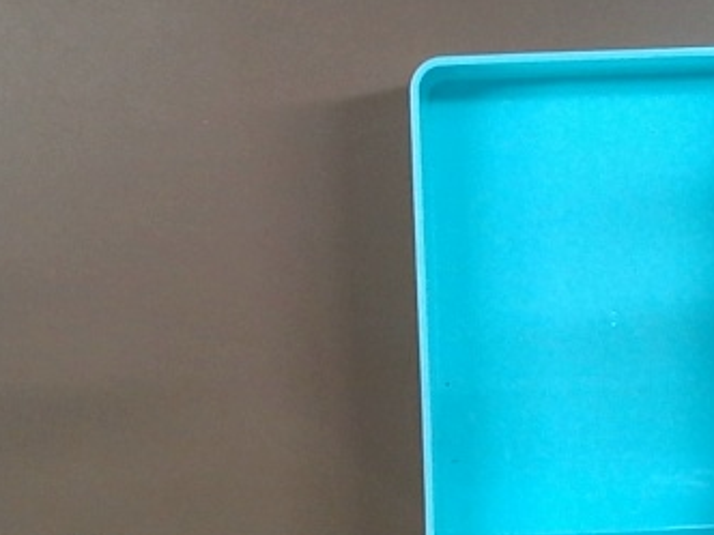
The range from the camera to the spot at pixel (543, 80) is 48 cm.
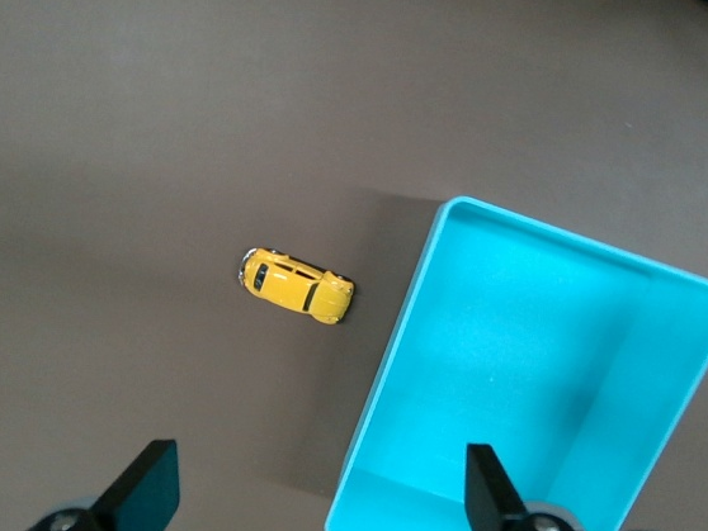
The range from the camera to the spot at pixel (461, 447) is 51 cm.
